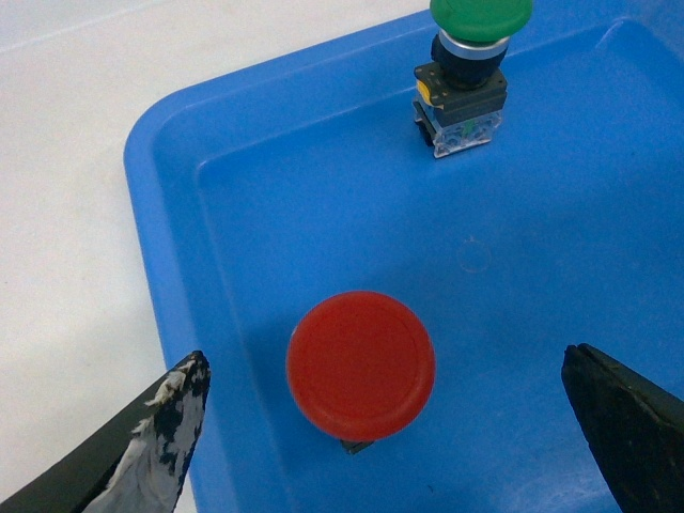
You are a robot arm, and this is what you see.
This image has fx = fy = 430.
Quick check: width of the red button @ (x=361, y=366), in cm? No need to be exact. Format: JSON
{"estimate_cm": 4}
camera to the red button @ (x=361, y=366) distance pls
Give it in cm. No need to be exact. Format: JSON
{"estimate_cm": 11}
